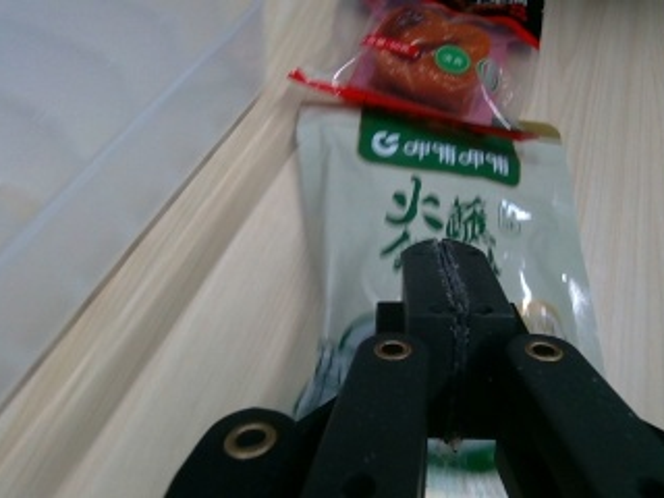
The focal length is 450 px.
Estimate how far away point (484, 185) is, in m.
0.198
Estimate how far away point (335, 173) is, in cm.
18.3
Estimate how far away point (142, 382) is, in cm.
14.8
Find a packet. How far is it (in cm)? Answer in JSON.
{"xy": [434, 63], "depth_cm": 21.0}
